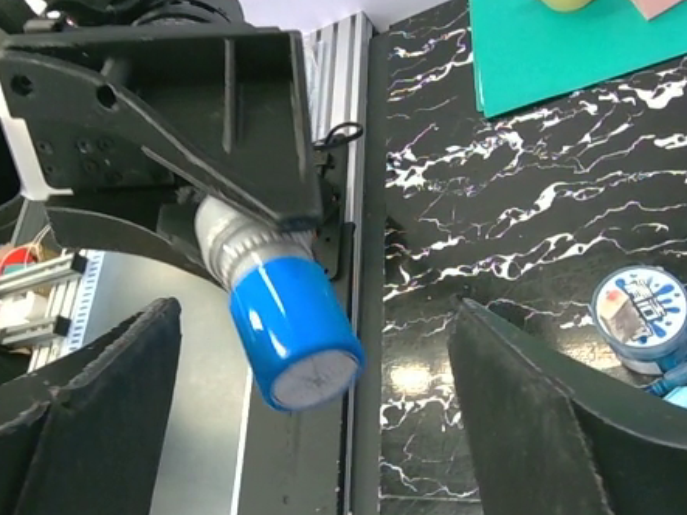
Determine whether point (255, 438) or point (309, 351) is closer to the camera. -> point (309, 351)
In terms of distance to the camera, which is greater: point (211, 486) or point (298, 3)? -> point (298, 3)
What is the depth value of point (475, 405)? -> 12.5 centimetres
